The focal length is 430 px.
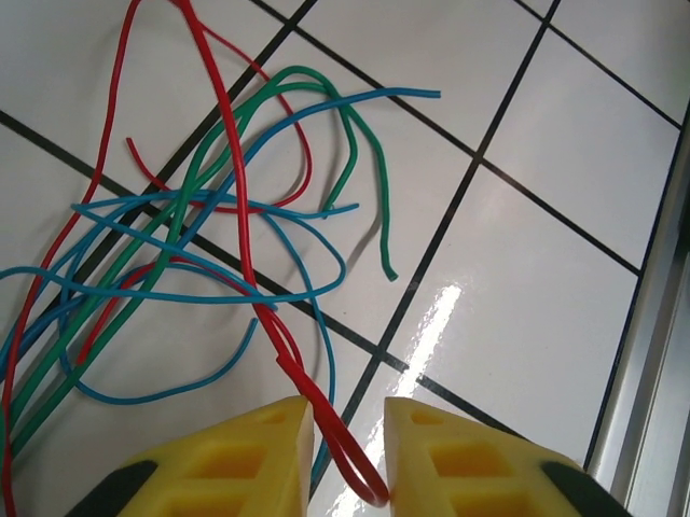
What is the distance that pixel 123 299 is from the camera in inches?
5.42

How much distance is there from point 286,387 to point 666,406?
0.562 ft

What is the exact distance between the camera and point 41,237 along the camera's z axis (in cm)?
13.5

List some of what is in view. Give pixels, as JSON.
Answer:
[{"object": "cables", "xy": [184, 248]}]

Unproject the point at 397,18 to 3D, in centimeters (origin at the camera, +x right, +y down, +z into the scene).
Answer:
(2.5, -11.3, 19.7)

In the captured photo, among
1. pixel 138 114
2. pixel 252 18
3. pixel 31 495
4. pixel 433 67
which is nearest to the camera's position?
pixel 31 495

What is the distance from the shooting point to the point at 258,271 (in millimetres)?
153

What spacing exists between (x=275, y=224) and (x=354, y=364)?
59 mm

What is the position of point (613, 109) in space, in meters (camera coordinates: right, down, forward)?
(0.145, -0.081, 0.226)

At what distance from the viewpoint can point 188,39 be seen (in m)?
0.17

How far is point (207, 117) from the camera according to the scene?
0.525 feet

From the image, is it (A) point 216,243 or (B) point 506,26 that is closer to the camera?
(A) point 216,243

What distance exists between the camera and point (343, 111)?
17.7cm

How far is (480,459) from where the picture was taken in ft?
0.23

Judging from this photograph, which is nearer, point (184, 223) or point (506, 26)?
point (184, 223)

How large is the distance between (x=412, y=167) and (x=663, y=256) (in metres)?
0.14

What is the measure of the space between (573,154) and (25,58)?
23.3cm

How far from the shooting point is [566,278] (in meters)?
0.19
